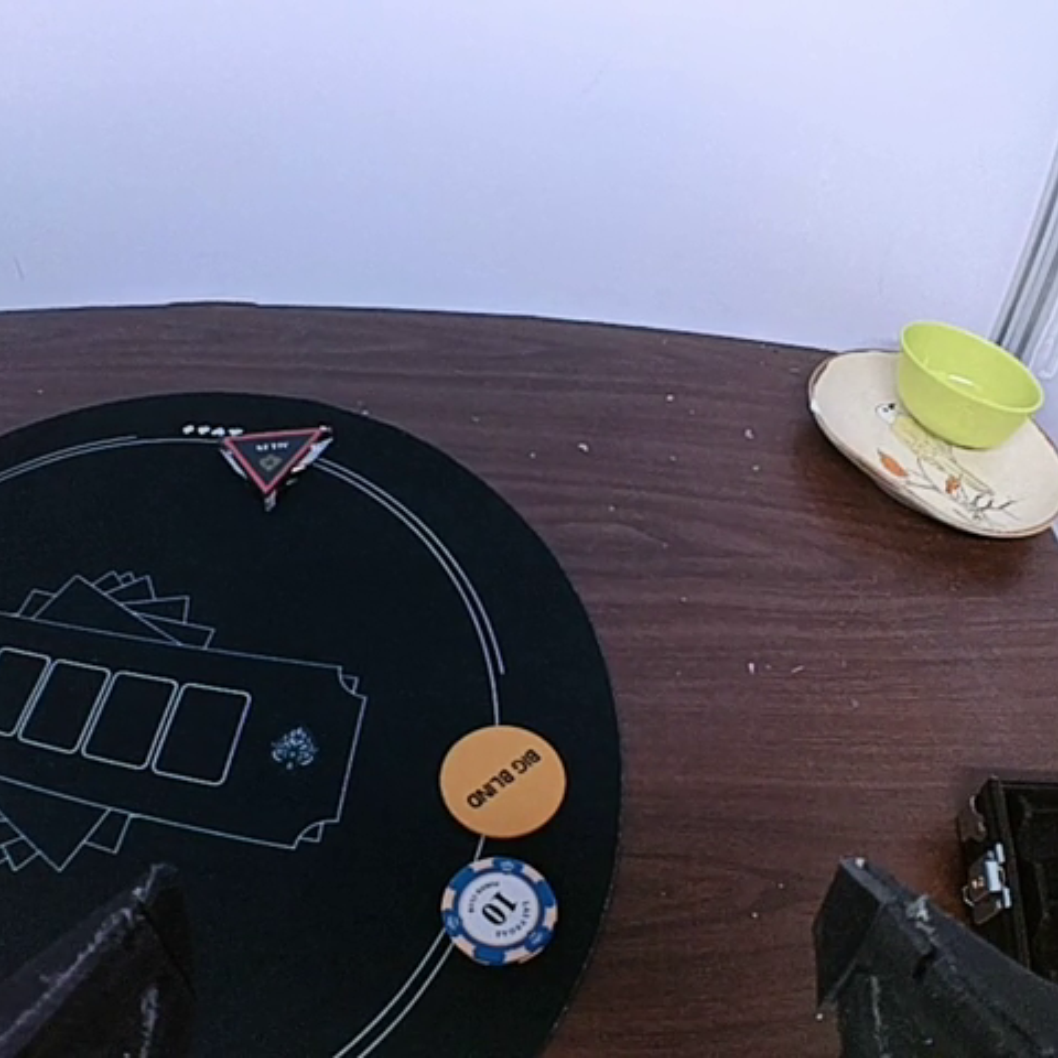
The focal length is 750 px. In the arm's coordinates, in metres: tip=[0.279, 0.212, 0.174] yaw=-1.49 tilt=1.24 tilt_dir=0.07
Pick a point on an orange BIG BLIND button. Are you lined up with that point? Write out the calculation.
Orange BIG BLIND button: pixel (501, 776)
Spot straight below the gripper: (498, 1056)
Gap right in the image ≈ 0.002 m
Gap up in the image ≈ 0.109 m
Image right, in the arm's axes = (cos(yaw), sin(yaw)) = (cos(-1.49), sin(-1.49)) = (0.081, -0.997)
Image up, in the arm's axes = (-sin(yaw), cos(yaw)) = (0.997, 0.081)
Move = gap right × image right + gap up × image up = 0.002 × (0.081, -0.997) + 0.109 × (0.997, 0.081) = (0.109, 0.007) m
Target = tip + move = (0.279, 0.212) + (0.109, 0.007) = (0.388, 0.219) m
Length of the move = √(0.109² + 0.007²) = 0.109 m
Lined up (within 0.02 m)? 0.109 ≥ 0.02, so no
